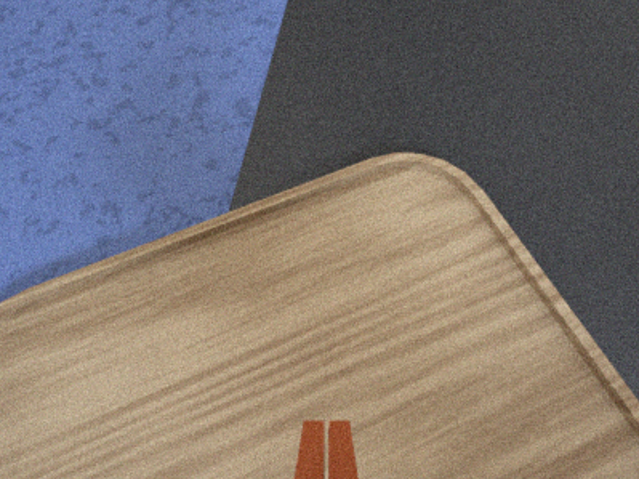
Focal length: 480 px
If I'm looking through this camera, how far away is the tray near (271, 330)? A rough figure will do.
Roughly 0.22 m from the viewpoint.
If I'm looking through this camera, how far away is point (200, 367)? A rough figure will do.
Roughly 0.21 m from the viewpoint.
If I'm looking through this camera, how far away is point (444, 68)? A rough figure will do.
Roughly 0.29 m from the viewpoint.
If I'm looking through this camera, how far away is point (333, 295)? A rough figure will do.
Roughly 0.22 m from the viewpoint.
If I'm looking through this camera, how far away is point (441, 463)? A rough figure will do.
Roughly 0.19 m from the viewpoint.
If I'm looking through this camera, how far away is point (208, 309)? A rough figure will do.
Roughly 0.23 m from the viewpoint.
